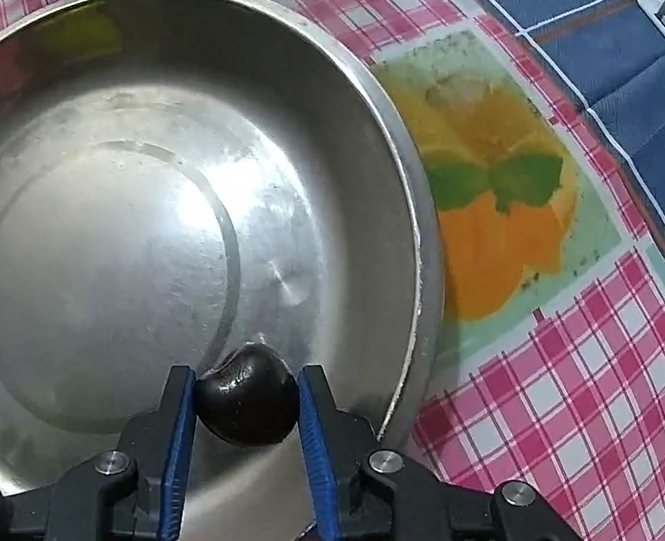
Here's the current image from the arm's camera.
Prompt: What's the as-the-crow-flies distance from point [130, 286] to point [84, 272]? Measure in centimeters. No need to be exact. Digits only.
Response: 2

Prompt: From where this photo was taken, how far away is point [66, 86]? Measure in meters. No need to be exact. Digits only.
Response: 0.16

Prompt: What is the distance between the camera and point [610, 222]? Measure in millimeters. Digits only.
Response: 162

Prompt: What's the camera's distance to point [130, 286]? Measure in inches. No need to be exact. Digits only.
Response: 6

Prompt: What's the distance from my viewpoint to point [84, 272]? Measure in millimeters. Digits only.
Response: 149

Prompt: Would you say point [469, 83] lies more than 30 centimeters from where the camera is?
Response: No.

